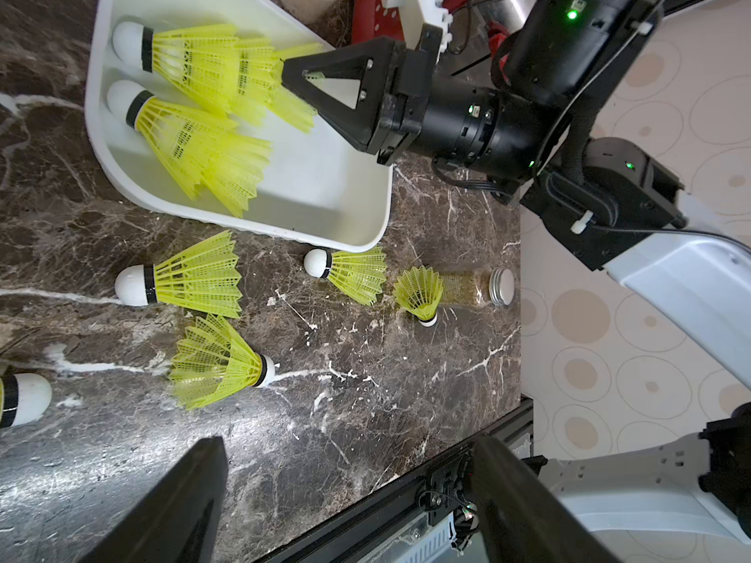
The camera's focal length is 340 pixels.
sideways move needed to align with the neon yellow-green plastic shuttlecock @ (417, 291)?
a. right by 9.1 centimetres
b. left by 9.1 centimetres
a
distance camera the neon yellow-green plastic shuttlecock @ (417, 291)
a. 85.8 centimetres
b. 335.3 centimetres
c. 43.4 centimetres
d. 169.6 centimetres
c
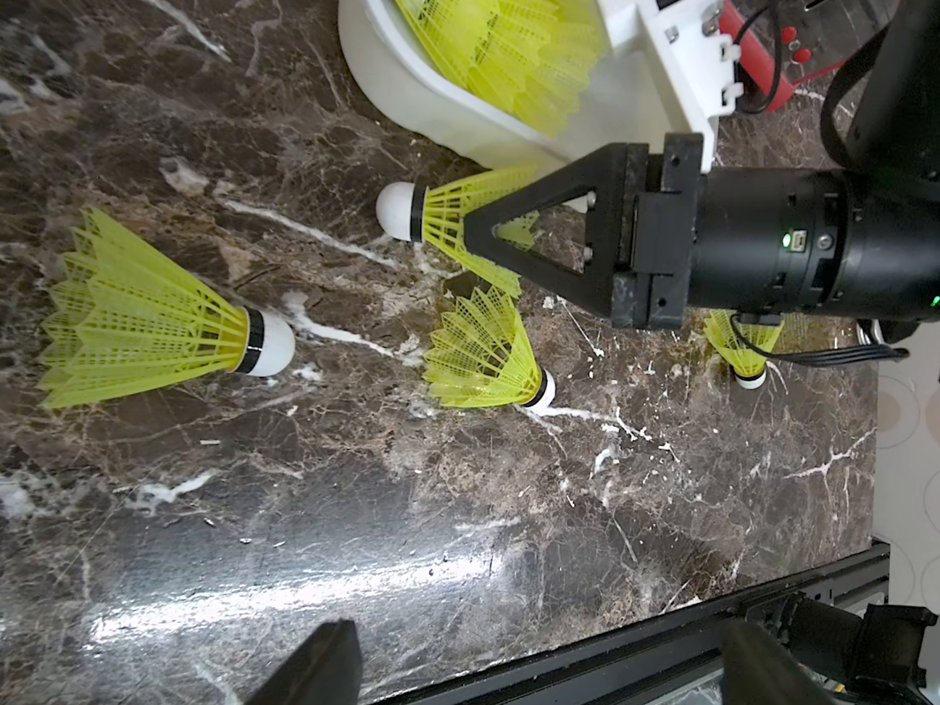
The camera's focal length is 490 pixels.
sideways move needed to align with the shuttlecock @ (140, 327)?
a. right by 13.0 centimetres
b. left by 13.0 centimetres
b
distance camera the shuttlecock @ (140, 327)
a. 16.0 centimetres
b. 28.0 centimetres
a
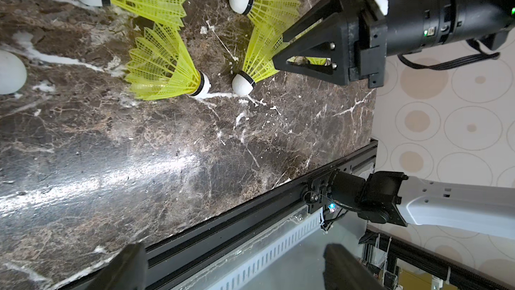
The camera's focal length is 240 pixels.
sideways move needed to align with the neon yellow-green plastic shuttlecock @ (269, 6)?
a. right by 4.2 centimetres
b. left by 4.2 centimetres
a
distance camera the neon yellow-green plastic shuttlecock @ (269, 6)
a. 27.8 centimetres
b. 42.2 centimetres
a
